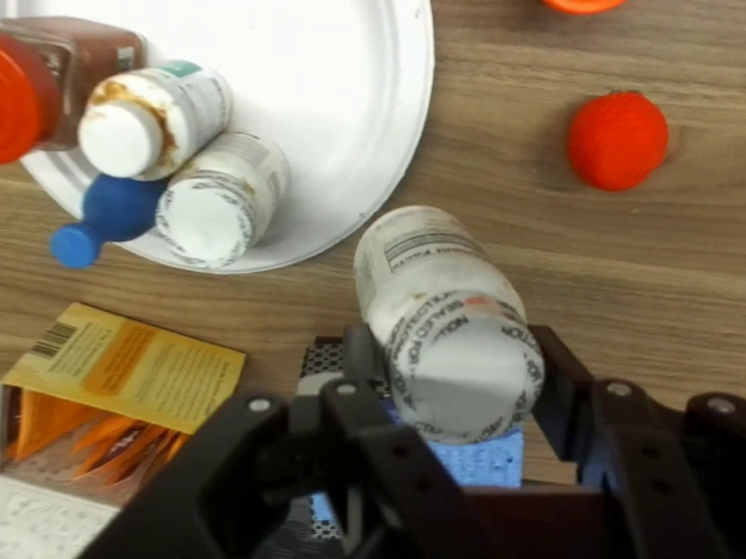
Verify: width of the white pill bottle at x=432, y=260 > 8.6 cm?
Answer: No.
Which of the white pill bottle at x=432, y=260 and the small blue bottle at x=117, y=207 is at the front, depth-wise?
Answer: The white pill bottle is closest.
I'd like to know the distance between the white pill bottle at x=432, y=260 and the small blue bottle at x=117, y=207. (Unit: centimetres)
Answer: Roughly 13.8 cm in a straight line.
